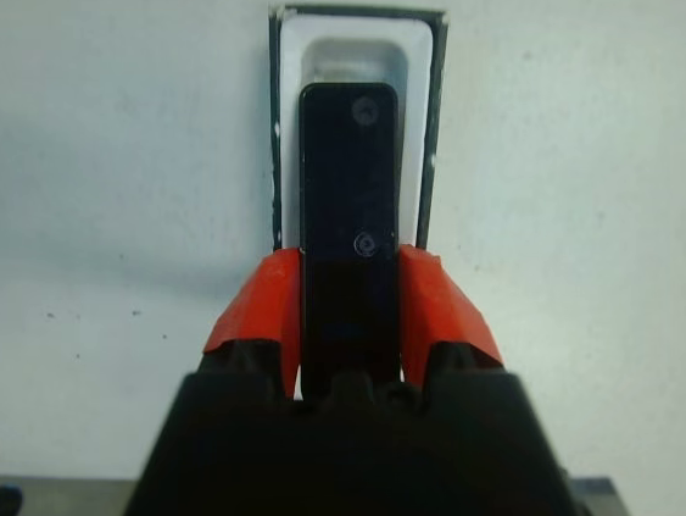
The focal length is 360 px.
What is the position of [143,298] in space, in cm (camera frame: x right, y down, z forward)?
(-8.3, 1.7, 15.0)

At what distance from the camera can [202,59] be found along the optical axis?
0.433ft

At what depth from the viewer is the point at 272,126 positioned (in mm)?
114

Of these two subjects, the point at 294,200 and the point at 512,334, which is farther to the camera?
the point at 512,334

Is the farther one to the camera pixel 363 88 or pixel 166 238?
pixel 166 238

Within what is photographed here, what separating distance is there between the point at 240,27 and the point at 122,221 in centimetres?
8.3

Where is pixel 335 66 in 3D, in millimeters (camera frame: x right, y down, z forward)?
(-2, -57, 114)

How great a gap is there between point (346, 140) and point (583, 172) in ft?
0.291

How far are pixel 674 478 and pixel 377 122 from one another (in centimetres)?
20.6

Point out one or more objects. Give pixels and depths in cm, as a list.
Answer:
- box (430,107): 11.2 cm

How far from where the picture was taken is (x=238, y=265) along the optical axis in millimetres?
145

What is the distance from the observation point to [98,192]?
143mm

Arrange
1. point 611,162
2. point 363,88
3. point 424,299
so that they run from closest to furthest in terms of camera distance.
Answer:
point 424,299
point 363,88
point 611,162

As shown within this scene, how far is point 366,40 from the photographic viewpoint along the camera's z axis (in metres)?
0.110

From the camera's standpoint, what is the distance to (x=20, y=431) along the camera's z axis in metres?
0.167

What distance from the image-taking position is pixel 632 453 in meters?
0.153

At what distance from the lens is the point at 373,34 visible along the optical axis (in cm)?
10.9

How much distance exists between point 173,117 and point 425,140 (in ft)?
0.297
